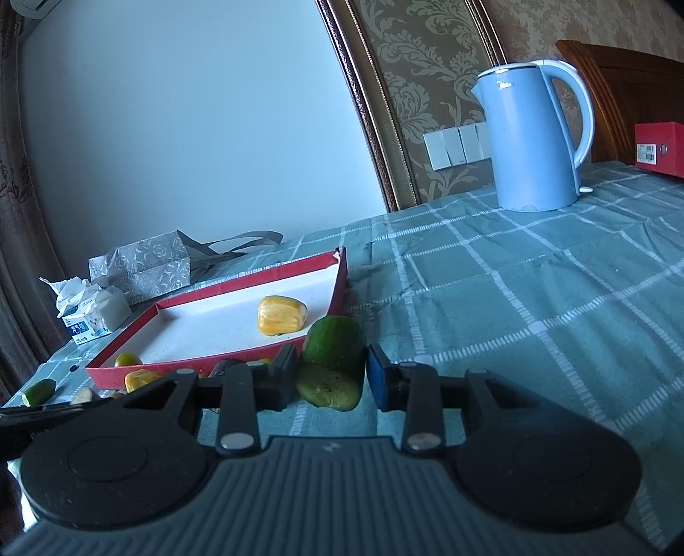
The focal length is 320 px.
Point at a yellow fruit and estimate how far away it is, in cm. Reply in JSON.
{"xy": [281, 315], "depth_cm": 30.6}
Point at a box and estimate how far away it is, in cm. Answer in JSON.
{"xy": [203, 327], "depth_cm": 38.8}
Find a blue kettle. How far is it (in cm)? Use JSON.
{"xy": [535, 159], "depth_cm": 37.9}
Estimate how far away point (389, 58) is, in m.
0.60
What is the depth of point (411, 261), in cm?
38.5
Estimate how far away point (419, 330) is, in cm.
24.9
